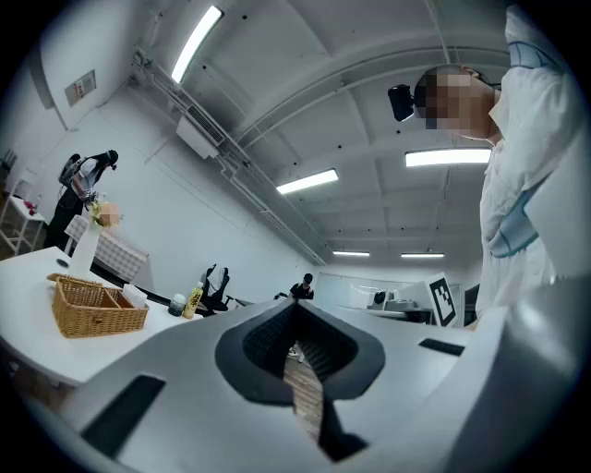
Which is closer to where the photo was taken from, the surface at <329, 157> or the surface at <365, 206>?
Comparing how far the surface at <329, 157> and the surface at <365, 206> are from the camera, the nearer is the surface at <329, 157>.
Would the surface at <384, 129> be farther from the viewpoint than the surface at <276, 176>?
No.
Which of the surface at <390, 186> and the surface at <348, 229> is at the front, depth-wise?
The surface at <390, 186> and the surface at <348, 229> differ in depth, and the closer of them is the surface at <390, 186>.
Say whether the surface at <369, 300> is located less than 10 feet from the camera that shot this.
No.
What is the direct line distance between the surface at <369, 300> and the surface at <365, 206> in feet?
The direct distance between the surface at <369, 300> and the surface at <365, 206> works out to 10.6 feet.
